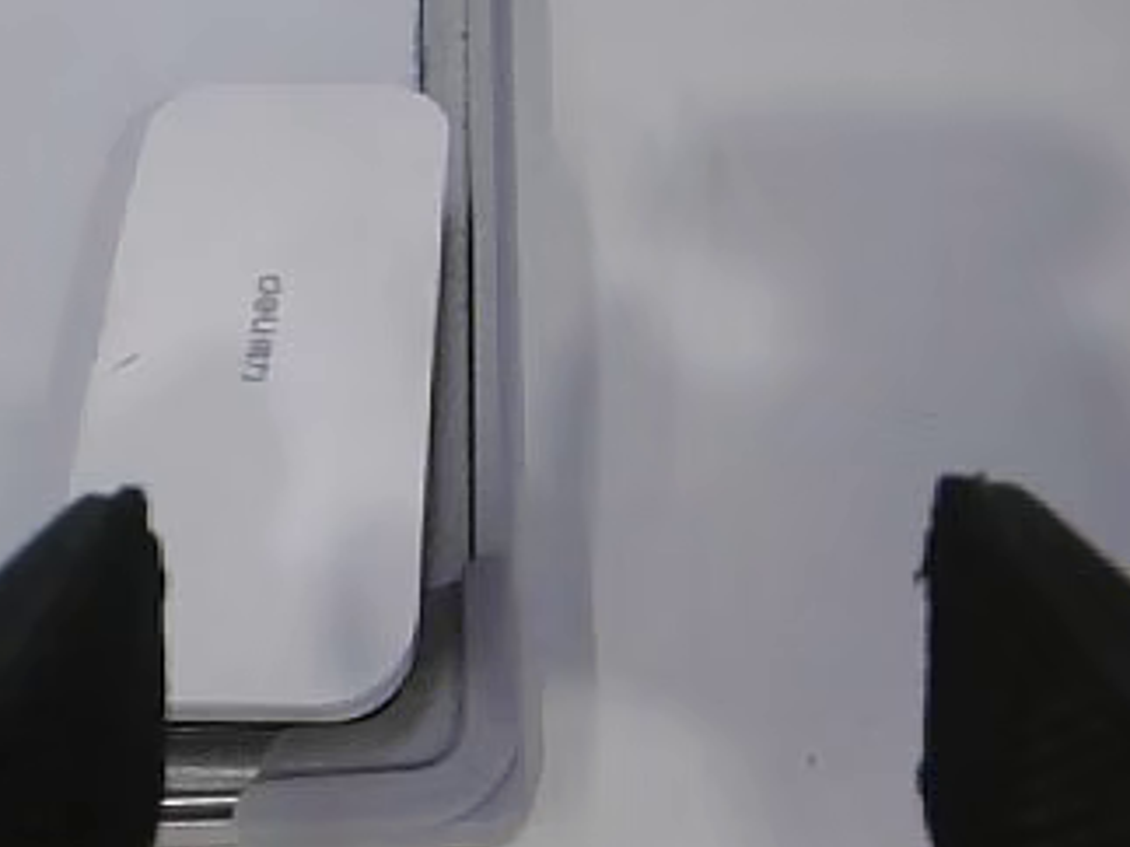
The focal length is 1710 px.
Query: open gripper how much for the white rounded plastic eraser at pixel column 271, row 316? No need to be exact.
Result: roughly 6 centimetres
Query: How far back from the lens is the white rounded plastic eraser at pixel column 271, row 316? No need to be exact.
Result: roughly 32 centimetres
